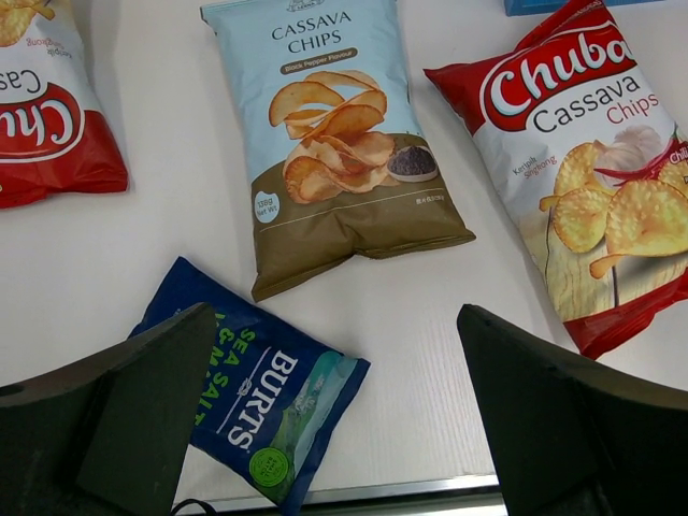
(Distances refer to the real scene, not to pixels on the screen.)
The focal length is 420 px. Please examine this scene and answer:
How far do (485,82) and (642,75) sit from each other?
0.389ft

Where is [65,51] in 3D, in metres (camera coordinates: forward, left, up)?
(0.366, 0.248, 0.186)

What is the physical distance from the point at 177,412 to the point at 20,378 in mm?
357

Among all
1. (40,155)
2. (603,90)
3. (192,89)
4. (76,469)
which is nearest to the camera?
(76,469)

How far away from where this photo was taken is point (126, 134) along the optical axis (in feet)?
1.366

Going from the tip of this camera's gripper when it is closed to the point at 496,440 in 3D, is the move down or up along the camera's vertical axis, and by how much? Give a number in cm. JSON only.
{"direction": "down", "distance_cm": 3.1}

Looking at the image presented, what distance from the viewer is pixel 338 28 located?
1.101ft

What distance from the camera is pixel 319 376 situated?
1.096 feet

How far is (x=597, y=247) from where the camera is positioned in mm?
310

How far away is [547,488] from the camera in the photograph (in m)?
0.089

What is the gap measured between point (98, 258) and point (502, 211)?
37.8 cm

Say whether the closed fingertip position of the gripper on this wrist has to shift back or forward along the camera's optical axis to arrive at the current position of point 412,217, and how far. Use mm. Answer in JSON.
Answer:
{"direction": "forward", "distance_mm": 179}

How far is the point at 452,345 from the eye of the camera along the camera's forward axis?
1.177 ft

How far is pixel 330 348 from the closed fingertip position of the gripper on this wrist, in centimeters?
20.7

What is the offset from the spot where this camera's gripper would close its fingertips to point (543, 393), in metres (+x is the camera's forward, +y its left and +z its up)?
(-0.059, -0.045, -0.009)

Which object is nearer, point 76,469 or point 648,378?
point 76,469

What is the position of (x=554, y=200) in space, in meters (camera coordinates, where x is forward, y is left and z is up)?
(0.320, -0.160, 0.047)

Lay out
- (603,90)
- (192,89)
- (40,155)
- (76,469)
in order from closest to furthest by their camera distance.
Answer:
(76,469) → (603,90) → (40,155) → (192,89)

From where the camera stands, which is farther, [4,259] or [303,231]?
[4,259]

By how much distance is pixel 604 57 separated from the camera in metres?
0.324

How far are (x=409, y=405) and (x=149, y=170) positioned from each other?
0.327 m

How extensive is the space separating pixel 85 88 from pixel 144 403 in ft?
1.289

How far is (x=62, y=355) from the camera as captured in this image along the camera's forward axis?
0.373m

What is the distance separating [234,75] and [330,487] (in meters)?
0.353

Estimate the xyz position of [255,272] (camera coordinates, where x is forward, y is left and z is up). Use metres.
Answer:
(0.380, 0.082, -0.009)

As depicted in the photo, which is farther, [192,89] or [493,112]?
[192,89]

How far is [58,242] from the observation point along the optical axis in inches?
15.55
